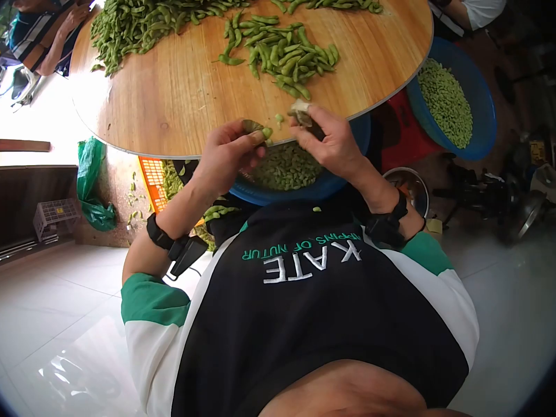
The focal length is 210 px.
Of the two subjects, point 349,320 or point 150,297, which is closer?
point 349,320

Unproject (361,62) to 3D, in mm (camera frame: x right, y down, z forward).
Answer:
(162, -273, 311)

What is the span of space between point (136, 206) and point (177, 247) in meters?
1.24

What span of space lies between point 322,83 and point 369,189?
0.20 metres

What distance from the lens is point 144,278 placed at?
0.871ft

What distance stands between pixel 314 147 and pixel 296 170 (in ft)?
0.94

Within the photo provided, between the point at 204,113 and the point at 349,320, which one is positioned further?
the point at 204,113

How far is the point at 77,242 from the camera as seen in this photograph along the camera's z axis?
133.1cm

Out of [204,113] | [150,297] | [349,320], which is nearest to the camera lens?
[349,320]

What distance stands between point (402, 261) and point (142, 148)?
481 millimetres

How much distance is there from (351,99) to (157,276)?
1.431 ft

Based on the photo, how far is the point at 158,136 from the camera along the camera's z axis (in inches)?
13.68

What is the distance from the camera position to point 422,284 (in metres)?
0.19

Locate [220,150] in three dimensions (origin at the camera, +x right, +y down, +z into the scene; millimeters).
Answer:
(-70, -71, 249)

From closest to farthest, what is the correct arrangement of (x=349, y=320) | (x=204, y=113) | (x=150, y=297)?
(x=349, y=320), (x=150, y=297), (x=204, y=113)

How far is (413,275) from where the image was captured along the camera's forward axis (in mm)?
204

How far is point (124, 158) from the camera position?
3.777ft

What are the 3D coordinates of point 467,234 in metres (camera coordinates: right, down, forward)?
(1.210, 0.177, 0.943)

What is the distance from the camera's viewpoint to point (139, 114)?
13.44 inches

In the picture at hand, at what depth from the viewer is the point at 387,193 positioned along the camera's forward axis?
30.6cm

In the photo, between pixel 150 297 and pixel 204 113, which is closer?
pixel 150 297

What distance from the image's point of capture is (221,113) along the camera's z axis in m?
0.34

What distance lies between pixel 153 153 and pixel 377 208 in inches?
16.40
